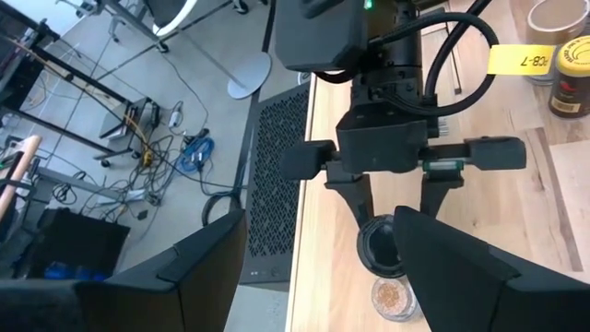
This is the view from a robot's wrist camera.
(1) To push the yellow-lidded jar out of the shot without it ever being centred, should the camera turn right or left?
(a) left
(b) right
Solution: a
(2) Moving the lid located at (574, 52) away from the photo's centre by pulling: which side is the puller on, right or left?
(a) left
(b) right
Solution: b
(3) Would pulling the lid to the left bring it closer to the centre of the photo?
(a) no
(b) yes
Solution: b
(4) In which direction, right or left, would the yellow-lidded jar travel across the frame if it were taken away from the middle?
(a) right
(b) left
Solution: a
